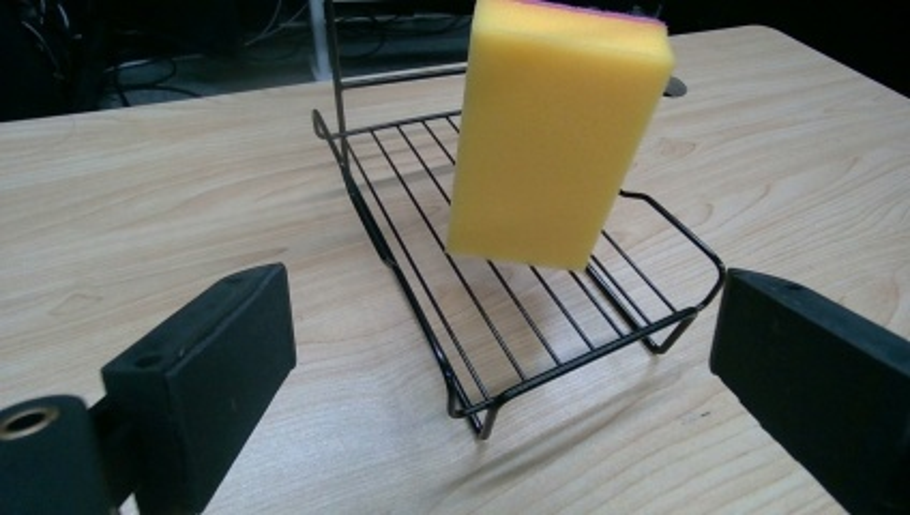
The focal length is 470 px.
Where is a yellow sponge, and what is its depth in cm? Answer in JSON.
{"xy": [569, 65], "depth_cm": 15.7}
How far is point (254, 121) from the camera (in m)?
0.345
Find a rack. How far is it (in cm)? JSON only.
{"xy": [520, 322], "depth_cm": 25.3}
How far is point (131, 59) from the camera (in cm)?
148.8
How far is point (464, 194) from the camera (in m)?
0.200
